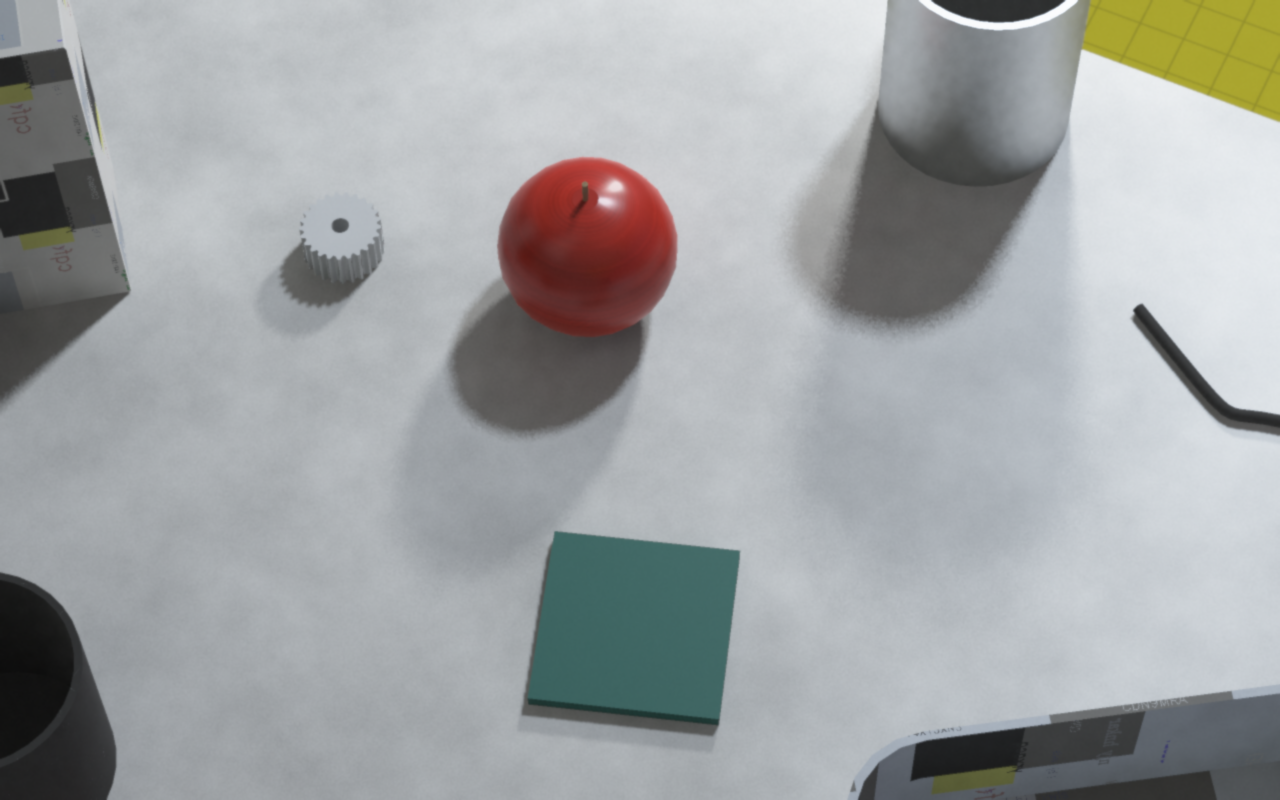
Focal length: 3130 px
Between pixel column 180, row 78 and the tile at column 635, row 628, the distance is 1.1 feet.
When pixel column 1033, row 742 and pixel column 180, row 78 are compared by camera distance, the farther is pixel column 180, row 78.
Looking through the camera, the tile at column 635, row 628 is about 4.0 feet away.
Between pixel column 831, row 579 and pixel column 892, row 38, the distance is 0.8 feet.
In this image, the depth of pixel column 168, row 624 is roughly 4.1 feet.
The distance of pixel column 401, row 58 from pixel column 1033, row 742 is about 1.4 feet.
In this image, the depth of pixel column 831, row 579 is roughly 4.1 feet.
